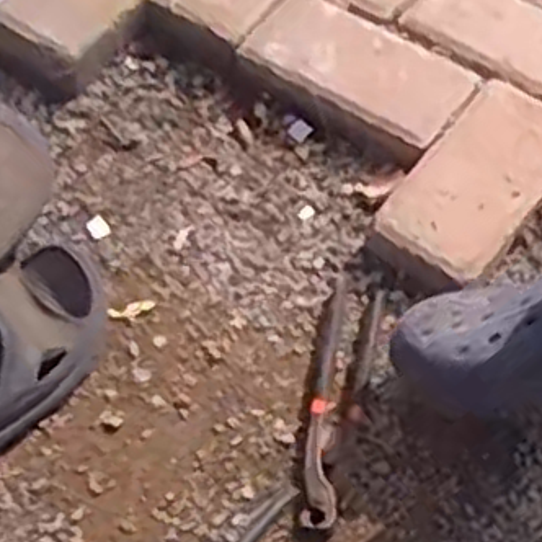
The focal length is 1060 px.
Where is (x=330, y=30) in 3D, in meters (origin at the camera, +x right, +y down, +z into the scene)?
(0.058, -0.230, 1.058)

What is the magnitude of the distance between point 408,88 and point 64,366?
0.409 m

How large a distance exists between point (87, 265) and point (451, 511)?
380 mm

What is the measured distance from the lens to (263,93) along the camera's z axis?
1.051 meters

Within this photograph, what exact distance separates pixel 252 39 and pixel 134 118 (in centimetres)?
13.5

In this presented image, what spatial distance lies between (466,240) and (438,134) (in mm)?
119

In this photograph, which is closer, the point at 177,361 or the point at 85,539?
the point at 85,539

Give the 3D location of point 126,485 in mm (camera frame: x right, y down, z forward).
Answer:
(-115, 170, 834)

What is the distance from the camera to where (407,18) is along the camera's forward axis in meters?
1.068

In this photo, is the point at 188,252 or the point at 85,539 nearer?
the point at 85,539

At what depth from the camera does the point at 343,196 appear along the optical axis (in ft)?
3.253

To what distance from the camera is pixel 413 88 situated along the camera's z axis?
1005 mm

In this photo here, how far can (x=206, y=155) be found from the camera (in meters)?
1.030

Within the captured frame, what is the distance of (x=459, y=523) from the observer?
818 mm

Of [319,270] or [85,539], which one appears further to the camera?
[319,270]

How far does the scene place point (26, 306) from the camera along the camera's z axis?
2.832 feet

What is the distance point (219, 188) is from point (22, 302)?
0.235 meters

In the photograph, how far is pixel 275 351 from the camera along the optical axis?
90.6 centimetres

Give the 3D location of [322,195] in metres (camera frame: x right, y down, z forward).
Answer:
(0.048, -0.069, 0.998)

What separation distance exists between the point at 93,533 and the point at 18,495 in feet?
0.226

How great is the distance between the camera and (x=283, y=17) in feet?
3.510
